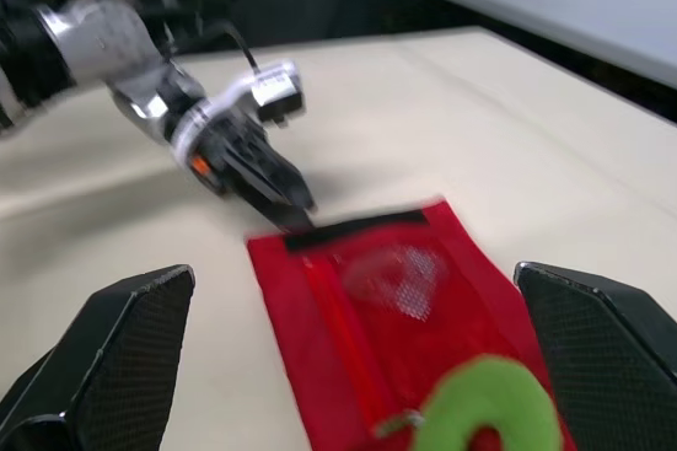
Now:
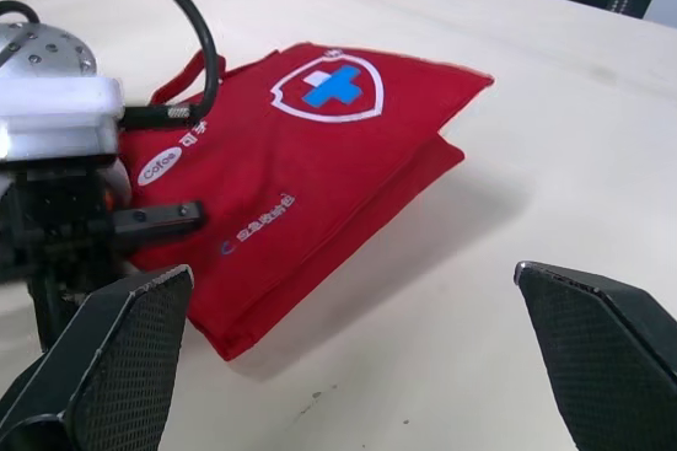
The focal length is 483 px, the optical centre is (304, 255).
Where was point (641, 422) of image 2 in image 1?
on the gripper
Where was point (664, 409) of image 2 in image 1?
on the gripper
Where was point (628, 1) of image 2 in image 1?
out of view
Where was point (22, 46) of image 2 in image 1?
moved
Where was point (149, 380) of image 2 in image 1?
on the gripper
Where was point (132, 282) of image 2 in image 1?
on the gripper
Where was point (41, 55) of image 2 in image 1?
moved
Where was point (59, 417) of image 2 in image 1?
on the gripper
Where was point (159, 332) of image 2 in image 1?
on the gripper
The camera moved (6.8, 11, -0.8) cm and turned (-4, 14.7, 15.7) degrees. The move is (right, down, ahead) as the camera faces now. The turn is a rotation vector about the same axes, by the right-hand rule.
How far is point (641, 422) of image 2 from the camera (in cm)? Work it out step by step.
Match in image 1: it moves with the camera, so can't triangulate
Estimated depth ≈ 6.5 cm
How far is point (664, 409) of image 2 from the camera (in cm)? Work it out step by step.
Match in image 1: it moves with the camera, so can't triangulate
Estimated depth ≈ 6.1 cm
